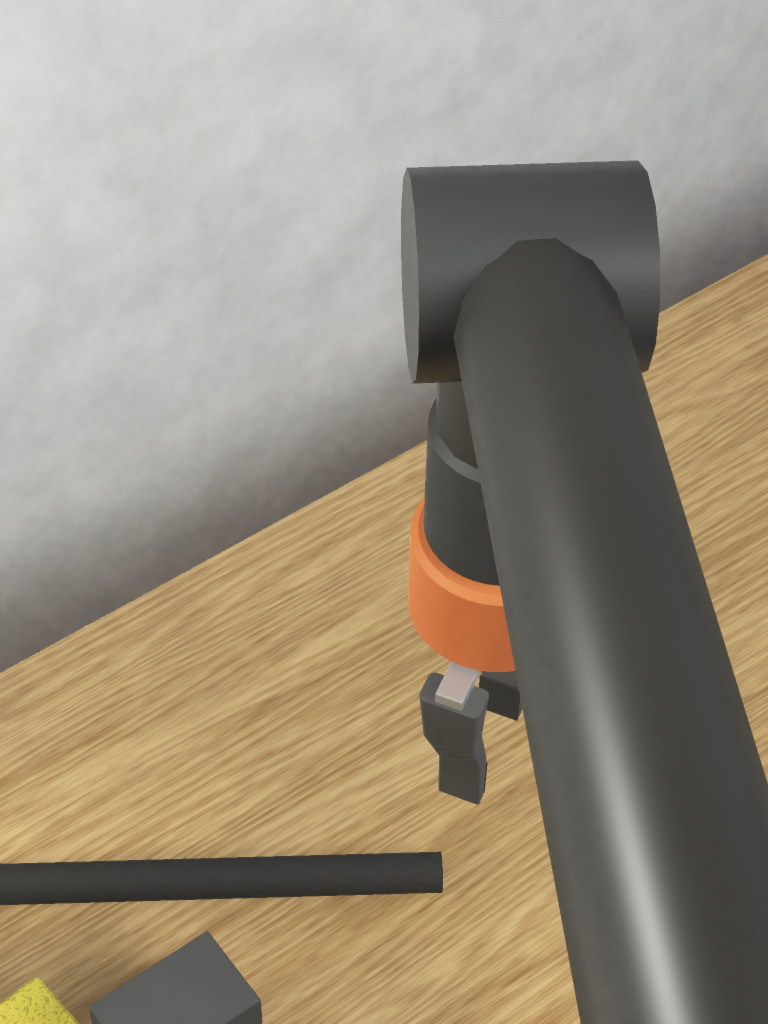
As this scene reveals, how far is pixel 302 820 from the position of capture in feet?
4.088

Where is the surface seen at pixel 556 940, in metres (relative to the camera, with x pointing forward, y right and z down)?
(1.194, 0.105, 0.261)

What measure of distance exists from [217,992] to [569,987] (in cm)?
22.8

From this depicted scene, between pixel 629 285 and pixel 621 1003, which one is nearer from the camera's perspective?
pixel 621 1003

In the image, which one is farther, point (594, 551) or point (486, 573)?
point (486, 573)

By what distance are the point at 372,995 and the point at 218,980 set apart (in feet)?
0.426

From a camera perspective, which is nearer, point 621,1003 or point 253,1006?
point 621,1003

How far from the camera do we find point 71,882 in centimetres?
118.7

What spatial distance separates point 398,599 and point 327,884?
24.1 cm

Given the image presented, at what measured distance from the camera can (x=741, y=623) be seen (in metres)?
1.355

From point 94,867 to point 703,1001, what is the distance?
851mm

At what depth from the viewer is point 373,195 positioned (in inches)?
61.91

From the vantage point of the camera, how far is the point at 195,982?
107.3 cm

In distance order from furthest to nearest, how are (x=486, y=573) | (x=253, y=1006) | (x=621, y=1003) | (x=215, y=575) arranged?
(x=215, y=575) → (x=253, y=1006) → (x=486, y=573) → (x=621, y=1003)

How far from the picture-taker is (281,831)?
1.241m

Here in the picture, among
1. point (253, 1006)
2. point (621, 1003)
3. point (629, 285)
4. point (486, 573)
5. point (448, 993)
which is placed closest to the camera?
point (621, 1003)

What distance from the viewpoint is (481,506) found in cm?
68.0

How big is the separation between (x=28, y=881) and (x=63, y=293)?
45.0cm

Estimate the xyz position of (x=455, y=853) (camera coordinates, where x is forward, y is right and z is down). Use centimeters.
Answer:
(123.3, 4.5, 21.4)

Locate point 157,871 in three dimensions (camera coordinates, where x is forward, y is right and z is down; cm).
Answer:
(119.1, -13.7, 21.8)

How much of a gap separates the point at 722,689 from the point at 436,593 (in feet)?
0.893

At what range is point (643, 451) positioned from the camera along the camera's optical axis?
1.723 feet

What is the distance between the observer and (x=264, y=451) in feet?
5.583
